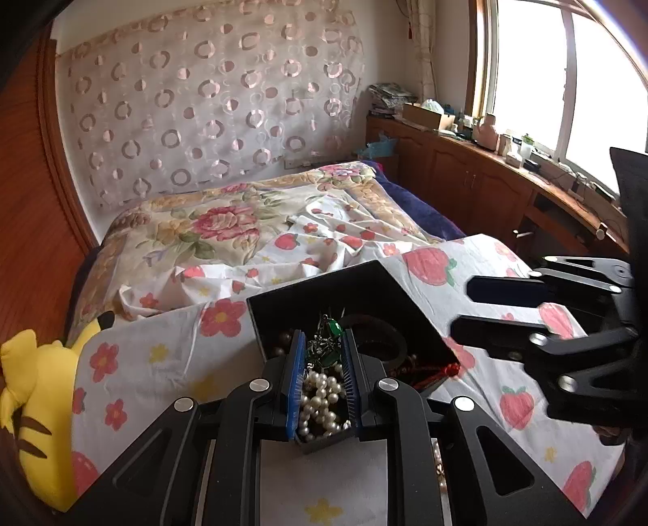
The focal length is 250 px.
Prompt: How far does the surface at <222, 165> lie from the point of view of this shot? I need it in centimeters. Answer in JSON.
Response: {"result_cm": 164.9}

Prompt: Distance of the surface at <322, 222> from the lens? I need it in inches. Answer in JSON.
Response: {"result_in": 34.3}

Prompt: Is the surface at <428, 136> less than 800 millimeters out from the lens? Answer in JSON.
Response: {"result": false}

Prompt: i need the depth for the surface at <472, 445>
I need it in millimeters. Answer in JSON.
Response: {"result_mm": 47}

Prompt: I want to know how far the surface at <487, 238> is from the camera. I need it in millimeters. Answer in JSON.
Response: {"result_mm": 371}

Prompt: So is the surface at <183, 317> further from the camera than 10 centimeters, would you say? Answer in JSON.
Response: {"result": true}

